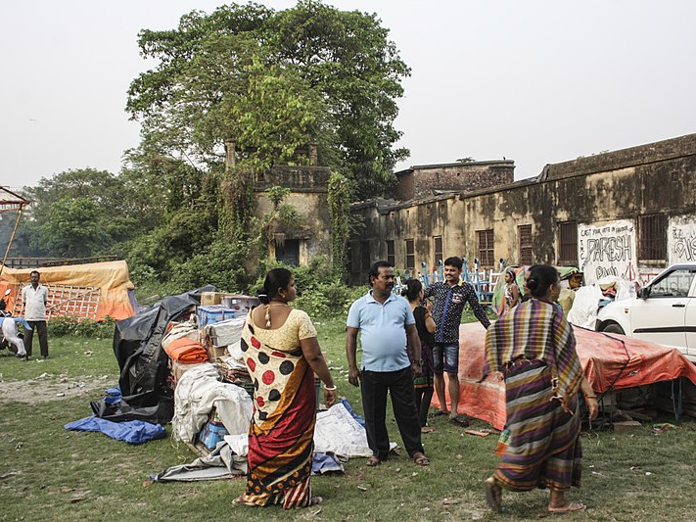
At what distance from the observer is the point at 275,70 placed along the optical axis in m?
29.1

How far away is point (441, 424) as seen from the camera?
24.4ft

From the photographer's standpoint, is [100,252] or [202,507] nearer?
[202,507]

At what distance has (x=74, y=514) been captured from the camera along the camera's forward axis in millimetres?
5110

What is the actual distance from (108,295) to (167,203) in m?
8.77

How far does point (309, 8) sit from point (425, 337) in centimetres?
2845

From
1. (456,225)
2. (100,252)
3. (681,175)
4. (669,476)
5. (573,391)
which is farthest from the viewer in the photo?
(100,252)

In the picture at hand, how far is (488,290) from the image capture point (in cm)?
1999

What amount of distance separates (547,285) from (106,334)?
15057 millimetres

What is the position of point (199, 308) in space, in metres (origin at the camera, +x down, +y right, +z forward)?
(0.61, -1.94, 8.82)

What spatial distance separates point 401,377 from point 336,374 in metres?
4.90

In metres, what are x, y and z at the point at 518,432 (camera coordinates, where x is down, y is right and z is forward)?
(1.14, 1.14, 4.50)

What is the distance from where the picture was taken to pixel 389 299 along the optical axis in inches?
241

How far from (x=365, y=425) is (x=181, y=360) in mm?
2524

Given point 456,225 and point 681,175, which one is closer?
point 681,175

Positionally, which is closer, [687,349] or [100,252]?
[687,349]

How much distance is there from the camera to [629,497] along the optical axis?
496 cm

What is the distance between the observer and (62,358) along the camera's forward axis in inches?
540

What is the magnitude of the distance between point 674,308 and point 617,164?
7810mm

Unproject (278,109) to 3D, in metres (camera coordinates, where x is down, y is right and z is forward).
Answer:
(-6.28, -2.88, 27.94)

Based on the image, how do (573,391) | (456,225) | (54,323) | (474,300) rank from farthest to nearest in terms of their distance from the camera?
1. (456,225)
2. (54,323)
3. (474,300)
4. (573,391)

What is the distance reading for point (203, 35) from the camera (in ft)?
111

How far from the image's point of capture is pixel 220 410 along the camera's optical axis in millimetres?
6210
